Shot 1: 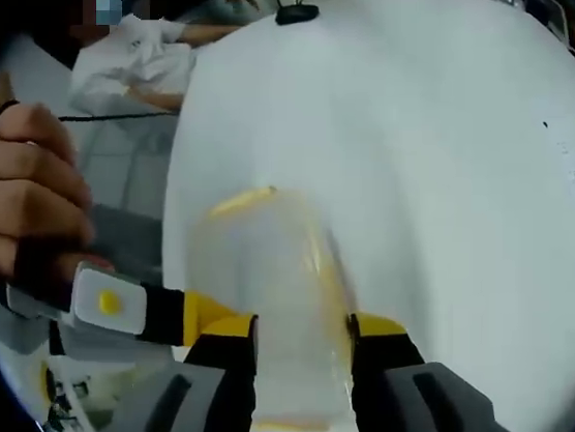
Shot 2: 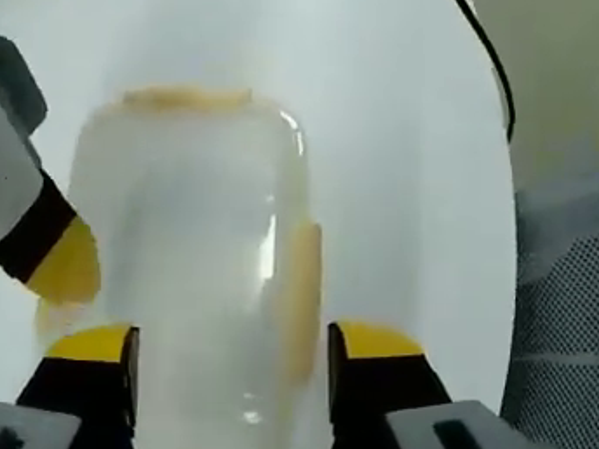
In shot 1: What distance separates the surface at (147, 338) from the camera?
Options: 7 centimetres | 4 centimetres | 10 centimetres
7 centimetres
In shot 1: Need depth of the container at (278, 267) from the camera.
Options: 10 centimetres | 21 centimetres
21 centimetres
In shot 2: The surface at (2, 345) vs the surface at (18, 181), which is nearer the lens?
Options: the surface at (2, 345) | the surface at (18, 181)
the surface at (18, 181)
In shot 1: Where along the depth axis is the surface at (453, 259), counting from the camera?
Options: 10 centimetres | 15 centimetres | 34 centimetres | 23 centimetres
15 centimetres
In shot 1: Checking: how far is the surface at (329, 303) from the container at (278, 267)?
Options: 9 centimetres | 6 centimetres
6 centimetres
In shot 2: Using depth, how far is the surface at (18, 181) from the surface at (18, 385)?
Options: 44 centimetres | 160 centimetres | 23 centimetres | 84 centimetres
23 centimetres
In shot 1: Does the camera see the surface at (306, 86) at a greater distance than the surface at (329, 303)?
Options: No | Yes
Yes
